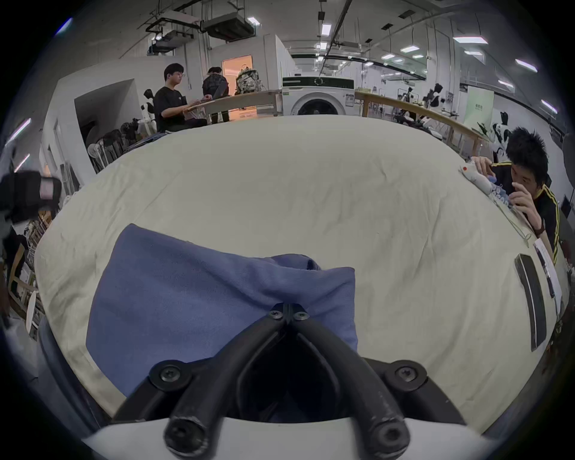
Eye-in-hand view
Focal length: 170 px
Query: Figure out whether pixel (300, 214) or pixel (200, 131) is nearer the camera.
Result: pixel (300, 214)
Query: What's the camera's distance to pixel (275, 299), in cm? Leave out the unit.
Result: 11.3
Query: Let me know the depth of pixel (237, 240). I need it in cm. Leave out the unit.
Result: 17.1
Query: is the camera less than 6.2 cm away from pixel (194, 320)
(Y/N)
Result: N
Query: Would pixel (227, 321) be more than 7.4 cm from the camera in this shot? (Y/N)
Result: Y
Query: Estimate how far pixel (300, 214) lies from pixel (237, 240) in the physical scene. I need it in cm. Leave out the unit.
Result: 7.7
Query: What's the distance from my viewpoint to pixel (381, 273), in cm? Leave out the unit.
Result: 13.5
